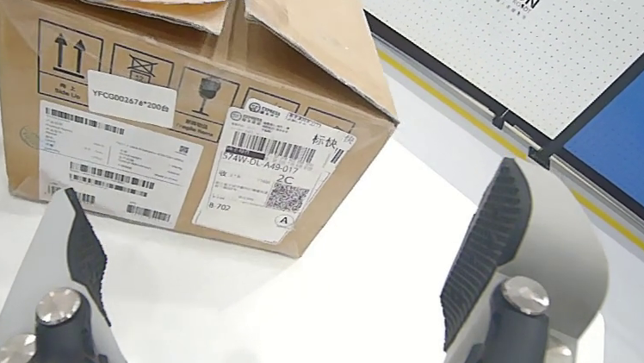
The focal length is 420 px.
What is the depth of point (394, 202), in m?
0.48
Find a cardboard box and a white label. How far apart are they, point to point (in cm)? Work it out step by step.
Cardboard box: pixel (205, 97), depth ≈ 25.3 cm
White label: pixel (132, 173), depth ≈ 29.6 cm
Offset across the image ≈ 7.8 cm
Depth offset = 29.6 − 25.3 = 4.3 cm
Distance = √(offset across the image² + depth offset²) = √(7.8² + 4.3²) = 8.9 cm
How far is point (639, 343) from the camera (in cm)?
149.2
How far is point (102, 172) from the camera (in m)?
0.29
